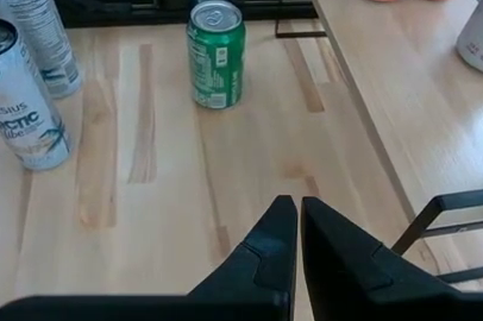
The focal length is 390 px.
**Question:** Quick one: is the green can at x=217, y=26 under 1.8 inches wide? Reply YES or NO.
**Answer:** NO

**Question:** What is the maximum extent of the green can at x=217, y=26? No need to be exact.
**Answer:** Approximately 5 inches.

